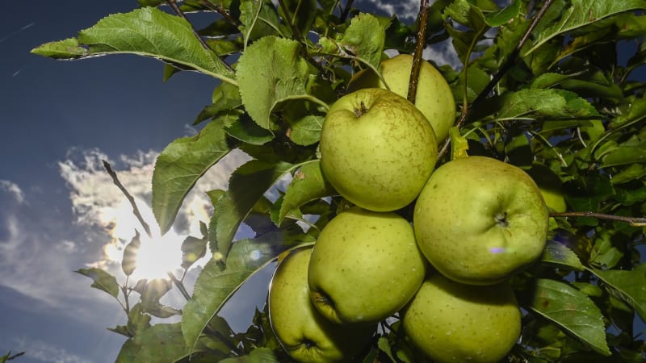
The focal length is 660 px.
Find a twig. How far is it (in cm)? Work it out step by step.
Position in the image: (127, 197)
Edges: (104, 160), (152, 235)
Apparent size = sqrt((152 - 104)^2 + (235 - 160)^2) = 89 px
Physical size: about 6.0 cm
Depth = focal length * physical size / apparent size = 660 * 6.0 / 89 = 44.5 cm
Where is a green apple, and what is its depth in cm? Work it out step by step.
Position in the image: (480, 219)
Edges: (414, 211), (547, 229)
Apparent size = sqrt((547 - 414)^2 + (229 - 211)^2) = 134 px
Physical size: about 7.1 cm
Depth = focal length * physical size / apparent size = 660 * 7.1 / 134 = 35.0 cm
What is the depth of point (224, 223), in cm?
40.8
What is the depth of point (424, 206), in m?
0.361
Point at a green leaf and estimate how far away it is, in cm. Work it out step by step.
Position in the image: (143, 41)
Edges: (33, 49), (232, 72)
Apparent size = sqrt((232 - 33)^2 + (72 - 49)^2) = 200 px
Physical size: about 11.0 cm
Depth = focal length * physical size / apparent size = 660 * 11.0 / 200 = 36.3 cm
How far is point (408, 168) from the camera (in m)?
0.360
